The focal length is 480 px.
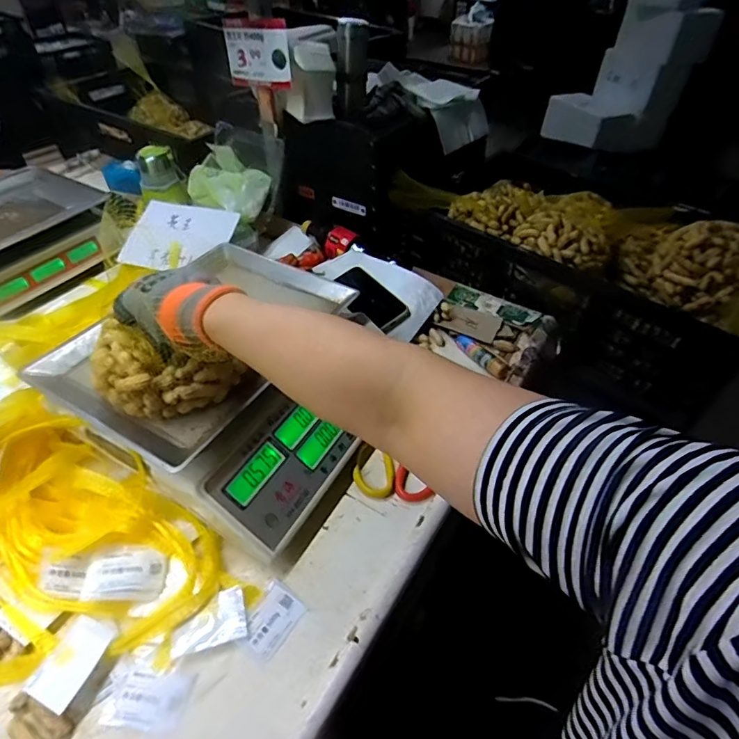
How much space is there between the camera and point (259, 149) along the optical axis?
917 millimetres

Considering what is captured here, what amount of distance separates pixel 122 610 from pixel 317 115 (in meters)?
0.836

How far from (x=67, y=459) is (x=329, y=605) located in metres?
0.350

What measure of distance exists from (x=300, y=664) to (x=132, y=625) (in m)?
0.172

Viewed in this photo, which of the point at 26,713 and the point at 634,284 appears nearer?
the point at 26,713

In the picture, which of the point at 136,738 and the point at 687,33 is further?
the point at 687,33

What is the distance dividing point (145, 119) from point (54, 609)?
4.581ft

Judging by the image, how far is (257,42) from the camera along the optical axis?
30.99 inches

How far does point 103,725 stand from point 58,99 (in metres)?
1.397

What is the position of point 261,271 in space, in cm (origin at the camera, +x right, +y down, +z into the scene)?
(-16.2, -14.6, 71.4)

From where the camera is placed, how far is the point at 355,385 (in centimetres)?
31.5

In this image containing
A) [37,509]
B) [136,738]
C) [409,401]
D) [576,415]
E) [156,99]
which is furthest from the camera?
[156,99]

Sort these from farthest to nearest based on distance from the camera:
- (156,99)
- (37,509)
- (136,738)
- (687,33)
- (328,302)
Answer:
(687,33) → (156,99) → (328,302) → (37,509) → (136,738)

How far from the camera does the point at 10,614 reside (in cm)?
46.7

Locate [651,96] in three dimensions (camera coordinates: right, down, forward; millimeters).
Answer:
(1347, -1303, 2279)

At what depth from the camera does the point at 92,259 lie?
869 mm

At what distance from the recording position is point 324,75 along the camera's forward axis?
839mm

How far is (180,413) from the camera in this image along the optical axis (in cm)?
51.0

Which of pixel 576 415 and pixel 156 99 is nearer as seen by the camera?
pixel 576 415

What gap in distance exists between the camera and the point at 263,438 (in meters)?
0.543

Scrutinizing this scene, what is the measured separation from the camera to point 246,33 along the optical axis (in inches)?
31.08

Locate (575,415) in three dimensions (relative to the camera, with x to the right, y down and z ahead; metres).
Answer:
(0.104, 0.023, 0.242)

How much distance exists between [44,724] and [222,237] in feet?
2.297
